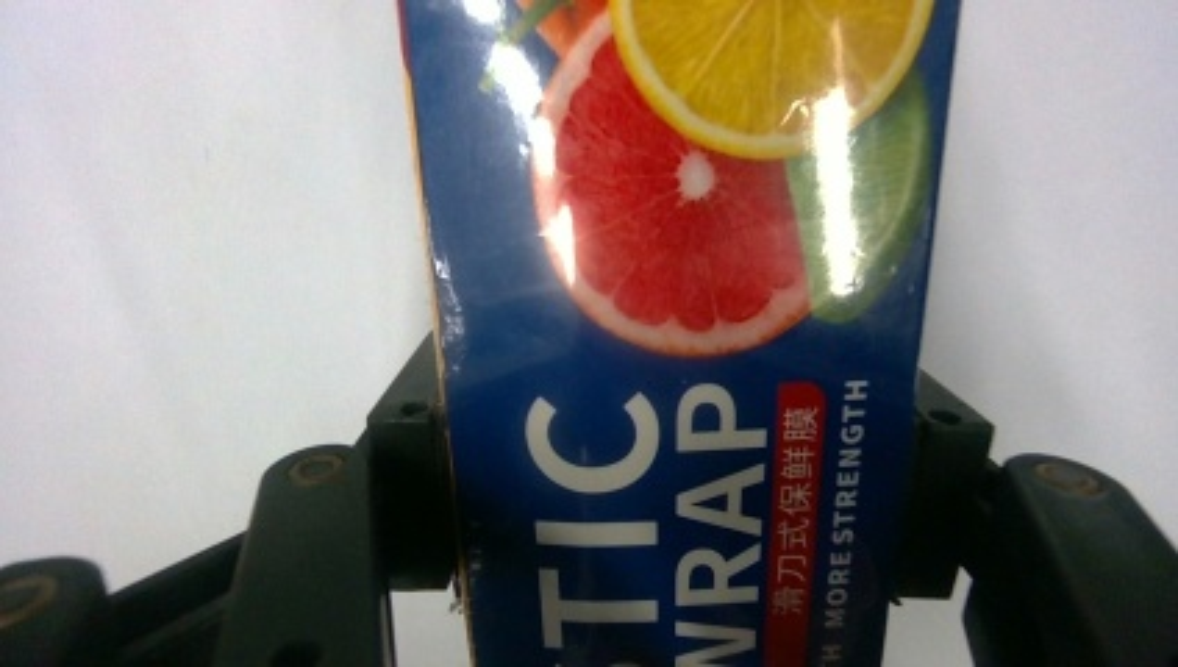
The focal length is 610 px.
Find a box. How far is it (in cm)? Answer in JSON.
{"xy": [682, 151], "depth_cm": 5.2}
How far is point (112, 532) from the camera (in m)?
0.18
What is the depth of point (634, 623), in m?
0.07
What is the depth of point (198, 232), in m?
0.17
